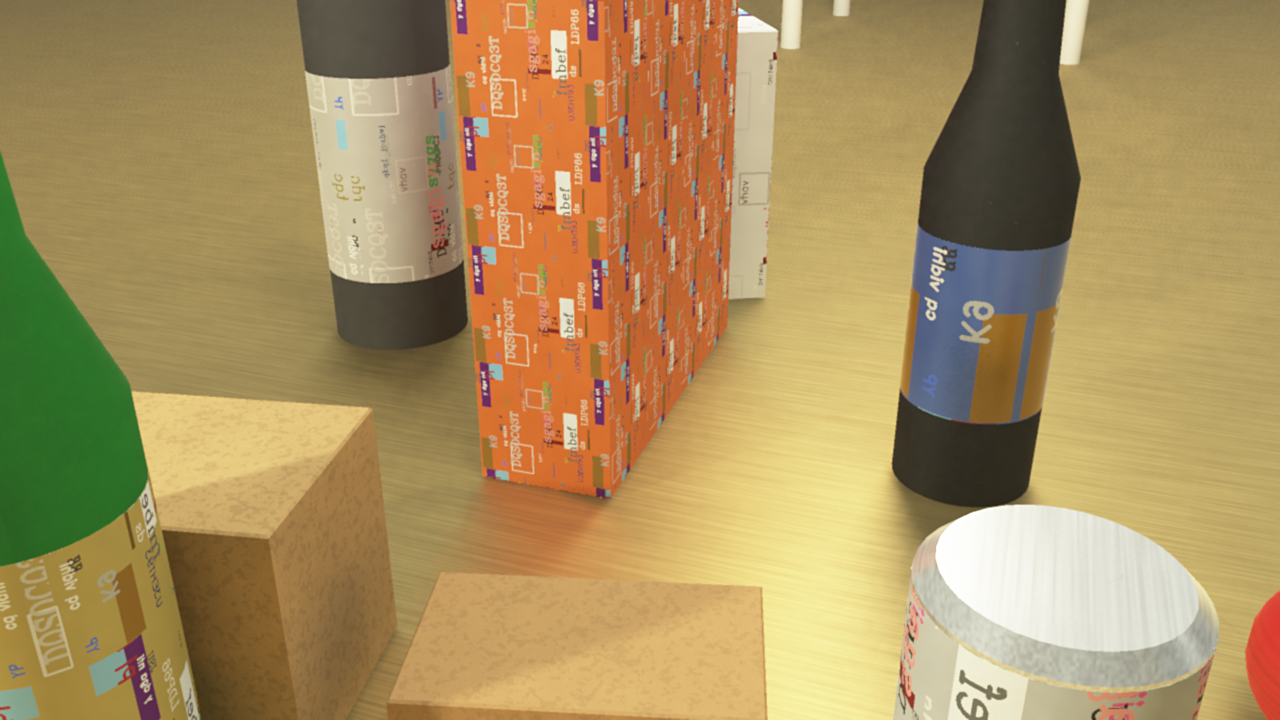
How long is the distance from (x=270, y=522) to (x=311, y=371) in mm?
309

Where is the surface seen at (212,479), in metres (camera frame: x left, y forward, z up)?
(0.123, 0.318, -0.034)

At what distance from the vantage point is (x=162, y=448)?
335mm

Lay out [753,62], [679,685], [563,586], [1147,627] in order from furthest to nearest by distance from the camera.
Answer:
[753,62]
[563,586]
[679,685]
[1147,627]

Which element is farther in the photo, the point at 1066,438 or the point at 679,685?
the point at 1066,438

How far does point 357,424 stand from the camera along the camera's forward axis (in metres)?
0.350

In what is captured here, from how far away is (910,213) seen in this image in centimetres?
85.6

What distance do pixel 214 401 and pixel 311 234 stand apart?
46.9 centimetres

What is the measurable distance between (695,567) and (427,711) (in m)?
0.149

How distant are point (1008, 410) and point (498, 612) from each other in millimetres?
231

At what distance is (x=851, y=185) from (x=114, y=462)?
76.1 centimetres

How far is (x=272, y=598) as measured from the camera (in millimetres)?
300

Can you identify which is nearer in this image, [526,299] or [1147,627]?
[1147,627]

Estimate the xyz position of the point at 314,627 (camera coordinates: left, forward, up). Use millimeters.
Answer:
(96, 325, -79)

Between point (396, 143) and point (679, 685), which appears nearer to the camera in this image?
point (679, 685)

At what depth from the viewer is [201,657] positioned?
1.027ft

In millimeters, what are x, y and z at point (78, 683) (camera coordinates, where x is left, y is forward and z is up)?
(129, 253, -74)

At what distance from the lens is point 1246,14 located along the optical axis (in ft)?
6.323

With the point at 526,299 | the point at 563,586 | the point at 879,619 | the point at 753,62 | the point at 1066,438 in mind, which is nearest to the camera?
the point at 563,586

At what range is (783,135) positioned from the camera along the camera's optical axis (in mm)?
1095

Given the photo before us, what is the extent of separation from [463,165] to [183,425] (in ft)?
0.489

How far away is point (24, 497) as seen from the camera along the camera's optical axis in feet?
0.761

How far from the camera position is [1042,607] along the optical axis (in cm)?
19.1
